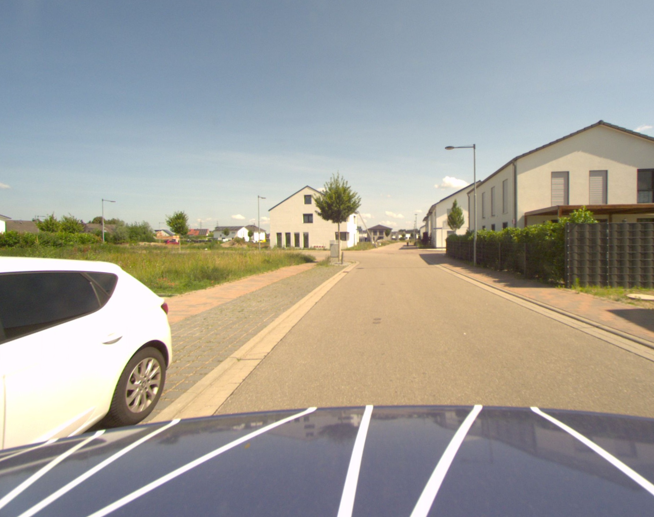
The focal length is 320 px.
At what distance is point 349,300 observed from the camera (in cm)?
930

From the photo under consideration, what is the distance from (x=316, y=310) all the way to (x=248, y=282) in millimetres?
6036

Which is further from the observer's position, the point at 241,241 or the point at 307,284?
the point at 241,241

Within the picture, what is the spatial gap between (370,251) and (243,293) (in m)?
29.9

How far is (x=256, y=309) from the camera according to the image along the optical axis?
8.50 metres

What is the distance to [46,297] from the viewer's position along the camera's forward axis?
2545mm

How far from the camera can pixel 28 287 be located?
2558mm

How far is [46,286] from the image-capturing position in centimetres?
269

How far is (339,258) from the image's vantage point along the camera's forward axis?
2260 centimetres

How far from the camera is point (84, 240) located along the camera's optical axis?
122ft

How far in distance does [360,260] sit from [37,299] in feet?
84.5

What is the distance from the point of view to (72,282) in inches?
120

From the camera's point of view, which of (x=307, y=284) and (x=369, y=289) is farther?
(x=307, y=284)

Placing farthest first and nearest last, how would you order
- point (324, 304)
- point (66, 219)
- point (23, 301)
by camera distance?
point (66, 219), point (324, 304), point (23, 301)

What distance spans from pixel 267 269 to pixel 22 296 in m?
15.1

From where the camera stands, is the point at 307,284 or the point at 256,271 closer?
the point at 307,284

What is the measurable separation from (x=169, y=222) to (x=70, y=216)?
3063 cm

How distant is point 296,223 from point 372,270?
107 ft

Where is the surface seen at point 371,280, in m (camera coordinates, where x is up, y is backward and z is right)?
(-0.92, -13.87, 1.93)

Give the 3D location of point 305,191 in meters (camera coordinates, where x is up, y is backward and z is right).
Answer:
(10.16, -48.68, -3.20)

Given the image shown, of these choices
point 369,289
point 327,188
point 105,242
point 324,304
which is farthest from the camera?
point 105,242

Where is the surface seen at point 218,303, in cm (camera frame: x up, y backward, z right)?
(-119, -919, -288)

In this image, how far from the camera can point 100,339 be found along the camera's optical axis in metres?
2.76
